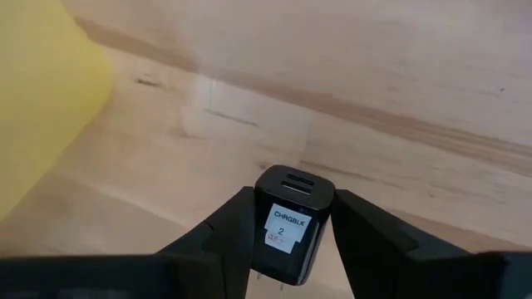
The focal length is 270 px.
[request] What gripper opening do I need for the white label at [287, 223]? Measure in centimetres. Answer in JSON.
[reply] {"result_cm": 1.4}
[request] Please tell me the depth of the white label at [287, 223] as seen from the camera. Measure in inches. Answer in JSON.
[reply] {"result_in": 3.7}
